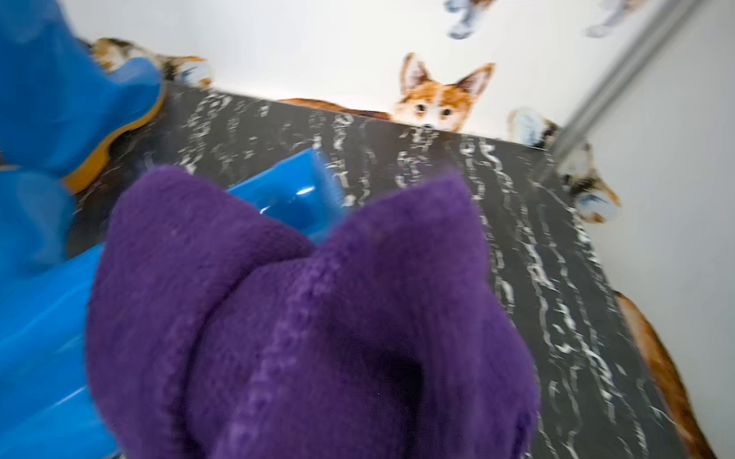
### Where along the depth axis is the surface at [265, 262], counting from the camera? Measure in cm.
Approx. 7.1 cm.

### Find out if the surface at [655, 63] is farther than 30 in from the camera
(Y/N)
N.

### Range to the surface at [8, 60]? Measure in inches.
Approx. 9.5 in.

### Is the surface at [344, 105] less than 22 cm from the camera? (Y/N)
N.

